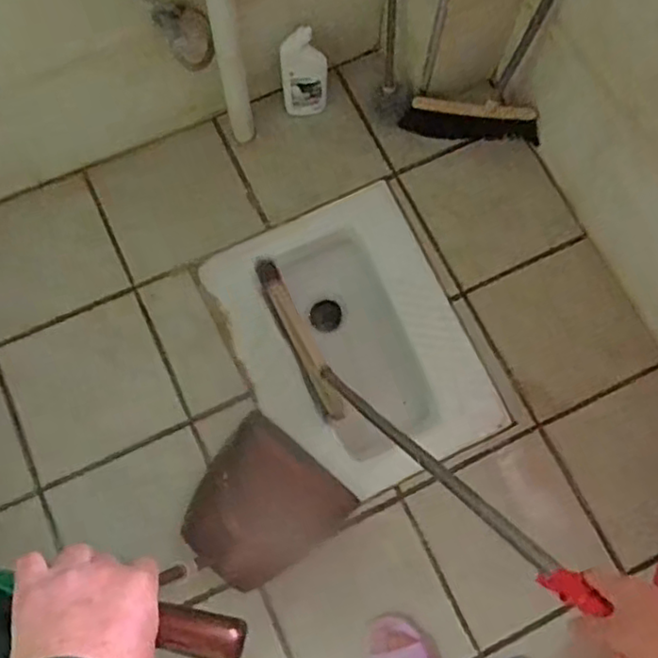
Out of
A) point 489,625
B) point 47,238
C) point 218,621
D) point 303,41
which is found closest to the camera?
point 218,621

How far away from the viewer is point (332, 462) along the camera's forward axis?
1269 mm

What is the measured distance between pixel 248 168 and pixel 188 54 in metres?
0.279

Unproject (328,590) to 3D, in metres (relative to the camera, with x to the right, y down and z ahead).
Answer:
(-0.001, 0.486, 1.211)

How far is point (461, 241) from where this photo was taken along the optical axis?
1.376m

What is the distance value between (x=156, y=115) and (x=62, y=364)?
0.547 m

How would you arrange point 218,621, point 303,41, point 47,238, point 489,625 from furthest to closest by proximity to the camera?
point 47,238 > point 303,41 > point 489,625 > point 218,621

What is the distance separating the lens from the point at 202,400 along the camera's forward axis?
1283 millimetres

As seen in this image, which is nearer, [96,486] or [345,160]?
[96,486]

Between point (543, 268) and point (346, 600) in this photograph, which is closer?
point (346, 600)

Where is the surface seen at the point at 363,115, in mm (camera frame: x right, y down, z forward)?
(78, -483, 1476)

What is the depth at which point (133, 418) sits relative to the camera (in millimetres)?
1288

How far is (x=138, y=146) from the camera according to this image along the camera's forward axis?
1.401 meters

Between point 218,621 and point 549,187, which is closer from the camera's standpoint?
point 218,621

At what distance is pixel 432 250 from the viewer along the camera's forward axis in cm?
138.4

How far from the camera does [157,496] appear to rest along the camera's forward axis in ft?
4.162

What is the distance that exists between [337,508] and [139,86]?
0.926 meters

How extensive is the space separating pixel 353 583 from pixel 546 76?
1.054 meters

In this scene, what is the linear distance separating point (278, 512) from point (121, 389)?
0.400 meters

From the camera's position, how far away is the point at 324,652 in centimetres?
117.3

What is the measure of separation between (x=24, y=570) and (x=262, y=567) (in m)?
0.862

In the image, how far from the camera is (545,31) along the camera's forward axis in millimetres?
1242

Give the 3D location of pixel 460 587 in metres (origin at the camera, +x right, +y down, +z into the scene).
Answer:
(0.240, 0.473, 1.193)
